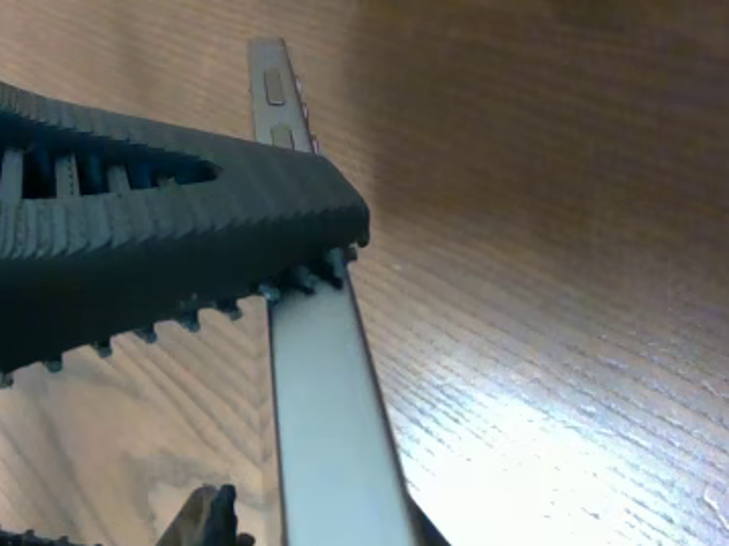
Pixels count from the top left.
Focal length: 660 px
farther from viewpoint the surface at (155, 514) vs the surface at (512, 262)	the surface at (155, 514)
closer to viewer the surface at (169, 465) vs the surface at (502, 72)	the surface at (502, 72)
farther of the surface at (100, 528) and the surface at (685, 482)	the surface at (100, 528)
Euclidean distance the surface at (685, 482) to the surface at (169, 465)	18.2 cm
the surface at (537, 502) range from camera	18.8 cm
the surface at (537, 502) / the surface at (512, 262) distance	6.7 cm
